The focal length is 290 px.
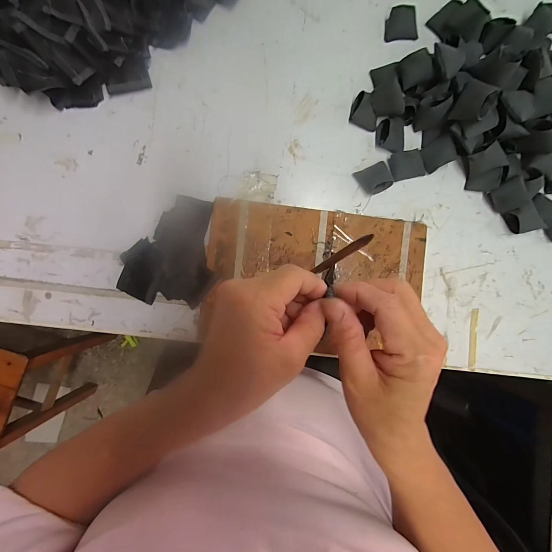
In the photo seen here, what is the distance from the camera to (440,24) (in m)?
0.38

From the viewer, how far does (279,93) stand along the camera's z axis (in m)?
0.38

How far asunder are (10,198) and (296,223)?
356mm

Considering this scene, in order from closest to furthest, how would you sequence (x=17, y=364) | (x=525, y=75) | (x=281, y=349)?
1. (x=281, y=349)
2. (x=525, y=75)
3. (x=17, y=364)

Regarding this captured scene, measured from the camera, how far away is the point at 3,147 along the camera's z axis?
1.188 ft

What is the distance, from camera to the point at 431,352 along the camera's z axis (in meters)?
0.16

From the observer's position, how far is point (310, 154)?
1.244ft

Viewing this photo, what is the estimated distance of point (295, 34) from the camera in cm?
38.7

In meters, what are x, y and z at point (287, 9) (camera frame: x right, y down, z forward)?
(0.015, -0.363, 0.389)

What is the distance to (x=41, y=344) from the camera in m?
1.01

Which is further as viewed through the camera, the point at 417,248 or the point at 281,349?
the point at 417,248

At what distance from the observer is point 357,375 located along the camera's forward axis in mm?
178

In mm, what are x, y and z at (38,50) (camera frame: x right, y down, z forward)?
(-258, -244, 311)

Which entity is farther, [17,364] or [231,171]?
[17,364]

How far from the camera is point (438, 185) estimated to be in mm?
385

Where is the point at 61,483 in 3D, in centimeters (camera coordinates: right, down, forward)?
(-15.2, 14.8, 20.6)

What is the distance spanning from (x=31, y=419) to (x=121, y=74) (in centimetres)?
89.8

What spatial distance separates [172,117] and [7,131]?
8.22 inches

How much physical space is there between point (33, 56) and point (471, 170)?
0.53 metres

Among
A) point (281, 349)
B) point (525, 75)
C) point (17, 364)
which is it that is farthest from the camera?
point (17, 364)

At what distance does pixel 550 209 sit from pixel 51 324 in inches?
25.59

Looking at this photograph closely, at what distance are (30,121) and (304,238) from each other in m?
0.38

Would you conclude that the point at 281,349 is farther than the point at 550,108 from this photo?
No
